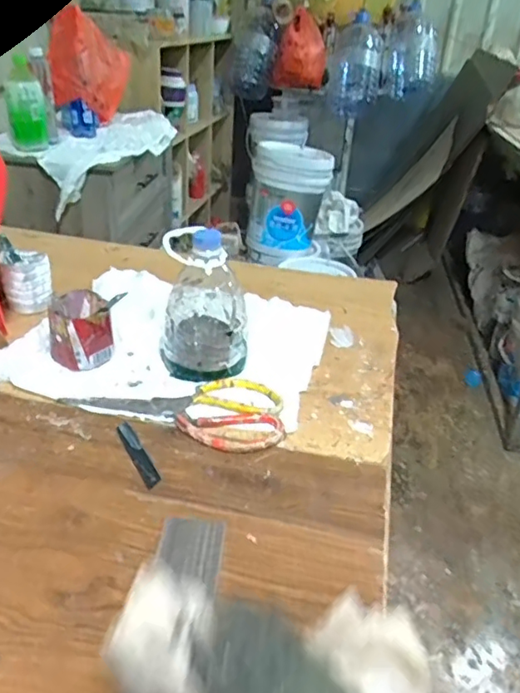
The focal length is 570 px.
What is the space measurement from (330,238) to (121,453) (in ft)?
7.22

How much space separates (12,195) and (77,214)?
0.601ft

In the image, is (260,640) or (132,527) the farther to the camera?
(132,527)

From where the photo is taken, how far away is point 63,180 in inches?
56.84

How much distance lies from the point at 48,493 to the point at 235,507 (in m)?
0.17

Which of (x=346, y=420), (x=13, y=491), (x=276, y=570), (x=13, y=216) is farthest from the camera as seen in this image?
(x=13, y=216)

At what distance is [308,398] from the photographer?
0.66m

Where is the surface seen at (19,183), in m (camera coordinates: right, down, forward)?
(-0.628, -0.427, 1.485)

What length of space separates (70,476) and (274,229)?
6.003 feet

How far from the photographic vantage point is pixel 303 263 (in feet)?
7.45

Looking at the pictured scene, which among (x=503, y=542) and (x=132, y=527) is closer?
(x=132, y=527)

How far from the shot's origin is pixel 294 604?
1.428 feet

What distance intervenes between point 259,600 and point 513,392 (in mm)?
2088

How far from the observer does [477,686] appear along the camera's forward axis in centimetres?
130.3

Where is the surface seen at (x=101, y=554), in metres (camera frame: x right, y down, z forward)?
(-0.127, 0.168, 0.459)

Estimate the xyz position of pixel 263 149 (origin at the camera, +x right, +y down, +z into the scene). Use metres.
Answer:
(0.012, -0.725, 2.115)

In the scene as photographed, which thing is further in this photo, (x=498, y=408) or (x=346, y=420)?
(x=498, y=408)

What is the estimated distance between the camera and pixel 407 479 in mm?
1899

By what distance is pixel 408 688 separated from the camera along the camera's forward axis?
37.0cm

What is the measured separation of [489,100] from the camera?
2521 millimetres

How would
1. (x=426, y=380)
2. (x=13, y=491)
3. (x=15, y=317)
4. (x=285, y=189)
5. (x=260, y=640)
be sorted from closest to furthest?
(x=260, y=640), (x=13, y=491), (x=15, y=317), (x=285, y=189), (x=426, y=380)

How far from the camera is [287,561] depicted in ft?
1.54

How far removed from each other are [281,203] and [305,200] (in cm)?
9.3
